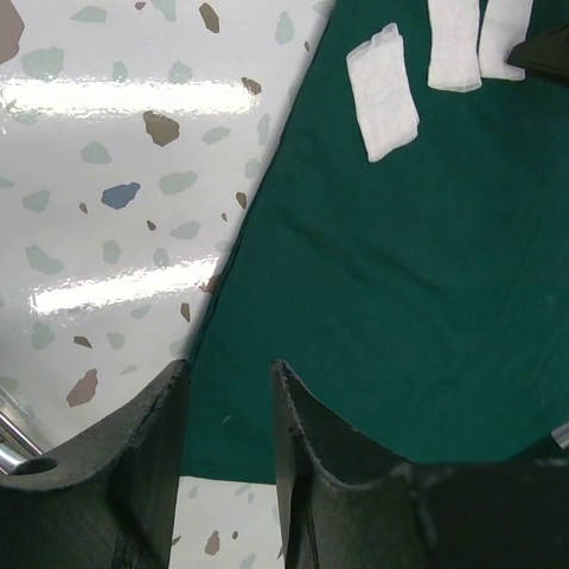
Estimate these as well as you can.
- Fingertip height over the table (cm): 11
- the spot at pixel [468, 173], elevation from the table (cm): 0
